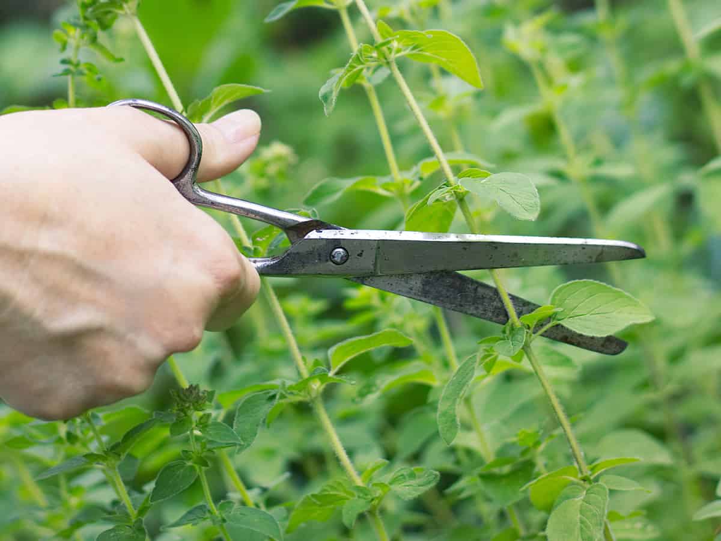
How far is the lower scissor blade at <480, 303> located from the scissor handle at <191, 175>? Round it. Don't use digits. ten centimetres
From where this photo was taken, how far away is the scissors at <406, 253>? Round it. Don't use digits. forty centimetres
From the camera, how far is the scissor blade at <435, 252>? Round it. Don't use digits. forty centimetres
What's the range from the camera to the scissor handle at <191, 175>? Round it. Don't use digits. thirty-nine centimetres
